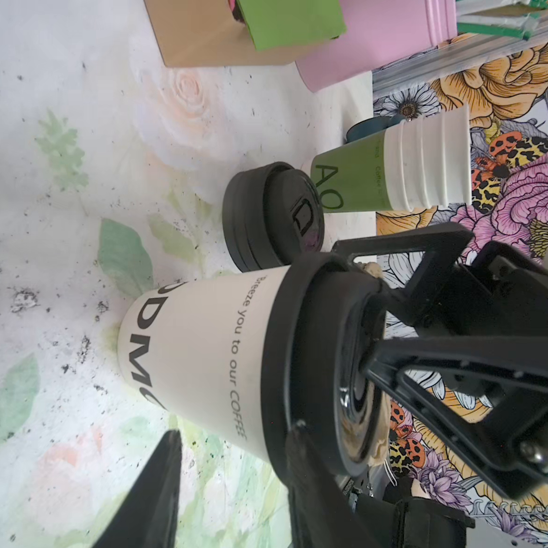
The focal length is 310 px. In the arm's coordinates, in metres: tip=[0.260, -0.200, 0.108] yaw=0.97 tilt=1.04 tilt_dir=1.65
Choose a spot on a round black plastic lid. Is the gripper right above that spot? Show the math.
Round black plastic lid: pixel (284, 368)
Going straight down, the gripper lands at: (68, 395)
Gap right in the image ≈ 0.016 m
Gap up in the image ≈ 0.022 m
Image right, in the arm's axes = (cos(yaw), sin(yaw)) = (cos(0.97), sin(0.97)) = (0.565, 0.825)
Image up, in the arm's axes = (-sin(yaw), cos(yaw)) = (-0.825, 0.565)
Move = gap right * image right + gap up * image up = 0.016 * (0.565, 0.825) + 0.022 * (-0.825, 0.565) = (-0.009, 0.026) m
Target = tip + move = (0.260, -0.200) + (-0.009, 0.026) = (0.251, -0.174) m
Distance to move = sqrt((-0.009)^2 + 0.026^2) = 0.028 m
Lined up (within 0.02 m)? 0.028 >= 0.02, so no
